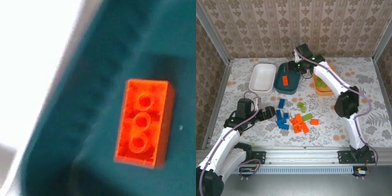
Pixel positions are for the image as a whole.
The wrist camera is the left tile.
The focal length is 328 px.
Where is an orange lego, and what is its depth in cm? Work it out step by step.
Location: (143, 123)
Edge pixels: (138, 165), (152, 80)
Apparent span = sqrt((152 - 138)**2 + (165 - 80)**2) = 86 px
Real span ~ 6.5 cm
Distance = focal length * real span / apparent span = 328 * 6.5 / 86 = 24.8 cm
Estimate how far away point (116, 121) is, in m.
0.293
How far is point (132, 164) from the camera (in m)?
0.282
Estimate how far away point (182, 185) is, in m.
0.260
